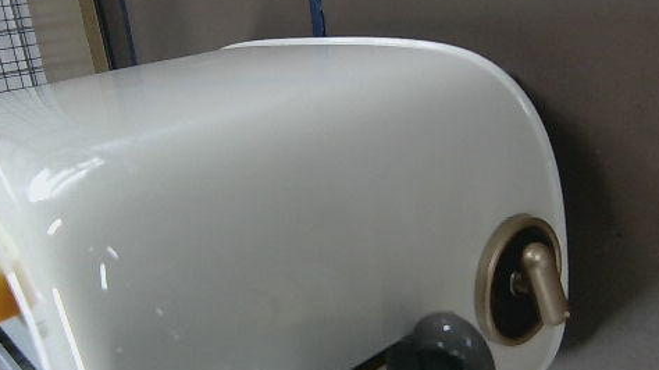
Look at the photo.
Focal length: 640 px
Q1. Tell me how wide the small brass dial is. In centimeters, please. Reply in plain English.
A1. I'd say 2.6 cm.

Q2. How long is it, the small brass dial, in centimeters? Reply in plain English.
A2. It measures roughly 3.9 cm.

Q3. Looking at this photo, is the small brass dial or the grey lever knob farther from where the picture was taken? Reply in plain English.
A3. The small brass dial is the more distant one.

